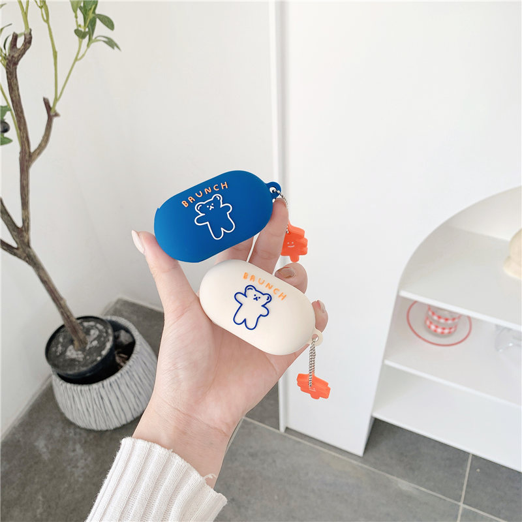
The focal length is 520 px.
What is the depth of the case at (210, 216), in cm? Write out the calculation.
Opposite edges: (158, 244), (279, 185)
Actual size ≈ 8.1 cm
Size in pixels = √((279 - 158)² + (244 - 185)²) = 135 px
Distance = focal length · actual size / size in pixels = 520 · 8.1 / 135 = 31.2 cm
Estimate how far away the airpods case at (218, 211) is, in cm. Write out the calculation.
Opposite edges: (157, 243), (279, 184)
Actual size ≈ 8.1 cm
Size in pixels = √((279 - 157)² + (243 - 184)²) = 136 px
Distance = focal length · actual size / size in pixels = 520 · 8.1 / 136 = 31.0 cm
